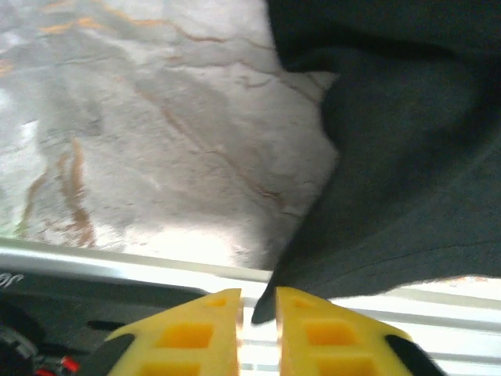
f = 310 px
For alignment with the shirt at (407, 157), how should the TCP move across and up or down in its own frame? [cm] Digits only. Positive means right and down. +5.3, -3.5
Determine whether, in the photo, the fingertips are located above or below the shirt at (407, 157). below
